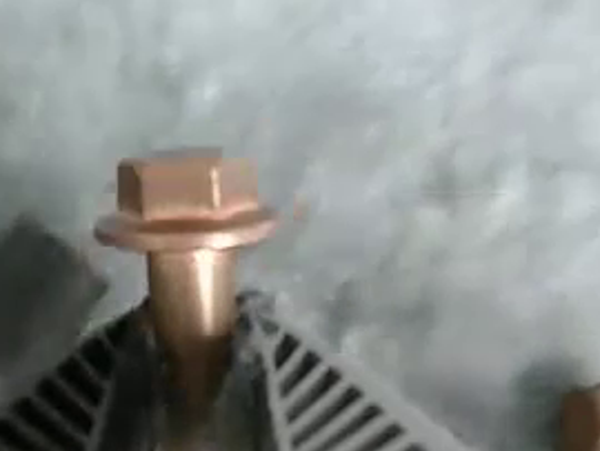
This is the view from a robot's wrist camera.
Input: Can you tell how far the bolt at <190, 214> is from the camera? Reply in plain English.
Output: The picture puts the bolt at <190, 214> at a depth of 10.4cm.
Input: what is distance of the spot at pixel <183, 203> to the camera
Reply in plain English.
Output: The depth of the spot at pixel <183, 203> is 10.4cm.
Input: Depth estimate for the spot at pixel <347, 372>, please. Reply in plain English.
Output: The depth of the spot at pixel <347, 372> is 10.7cm.
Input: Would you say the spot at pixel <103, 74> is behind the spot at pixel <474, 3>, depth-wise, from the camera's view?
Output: no
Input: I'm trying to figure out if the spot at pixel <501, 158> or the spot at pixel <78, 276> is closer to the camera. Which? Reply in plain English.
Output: Comparing the spot at pixel <501, 158> with the spot at pixel <78, 276>, the nearer to the camera is the spot at pixel <78, 276>.
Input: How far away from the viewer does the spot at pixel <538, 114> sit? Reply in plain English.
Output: The camera is separated from the spot at pixel <538, 114> by 19.5cm.
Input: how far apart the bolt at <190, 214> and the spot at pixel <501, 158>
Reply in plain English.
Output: The distance separating the bolt at <190, 214> and the spot at pixel <501, 158> is roughly 9.9cm.
